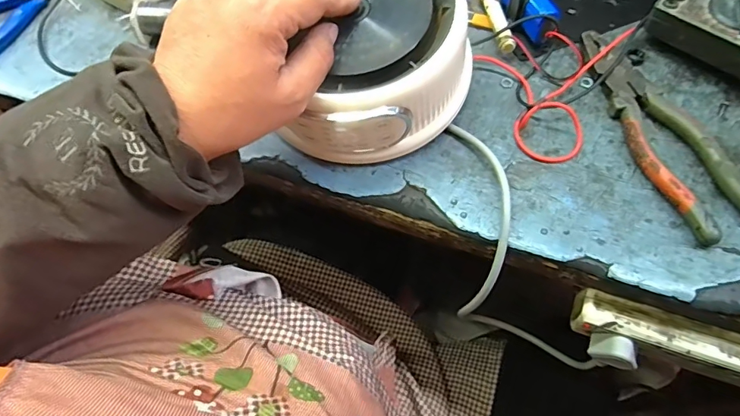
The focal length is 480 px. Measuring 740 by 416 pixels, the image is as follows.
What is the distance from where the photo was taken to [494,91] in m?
0.389

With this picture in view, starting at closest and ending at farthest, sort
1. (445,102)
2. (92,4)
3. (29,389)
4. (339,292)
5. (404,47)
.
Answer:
(29,389), (404,47), (445,102), (92,4), (339,292)

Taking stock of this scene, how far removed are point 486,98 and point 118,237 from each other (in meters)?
0.284

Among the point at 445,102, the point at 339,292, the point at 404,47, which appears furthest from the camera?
the point at 339,292

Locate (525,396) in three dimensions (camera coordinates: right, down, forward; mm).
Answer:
(167, 200, 512)

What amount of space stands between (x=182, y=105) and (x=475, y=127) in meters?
0.219

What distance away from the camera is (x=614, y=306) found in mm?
329

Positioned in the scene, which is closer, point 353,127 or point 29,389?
point 29,389

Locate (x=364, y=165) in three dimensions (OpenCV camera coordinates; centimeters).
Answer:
(-0.3, -3.3, 36.4)

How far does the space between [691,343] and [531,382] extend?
226mm

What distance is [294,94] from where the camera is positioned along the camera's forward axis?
0.278 m

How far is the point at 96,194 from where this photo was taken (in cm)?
25.0

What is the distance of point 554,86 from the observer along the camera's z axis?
381 mm

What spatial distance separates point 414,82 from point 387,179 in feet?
0.276

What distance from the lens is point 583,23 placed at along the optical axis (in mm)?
409

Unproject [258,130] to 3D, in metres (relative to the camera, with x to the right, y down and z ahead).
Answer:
(-0.065, -0.046, 0.282)

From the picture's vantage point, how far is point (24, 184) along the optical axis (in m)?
0.248

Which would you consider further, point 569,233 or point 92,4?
point 92,4

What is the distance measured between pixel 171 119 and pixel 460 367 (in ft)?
1.459

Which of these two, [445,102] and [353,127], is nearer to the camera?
[353,127]

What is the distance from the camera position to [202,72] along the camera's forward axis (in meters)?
0.260

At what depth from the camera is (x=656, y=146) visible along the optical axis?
349 millimetres

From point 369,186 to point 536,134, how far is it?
0.139 metres
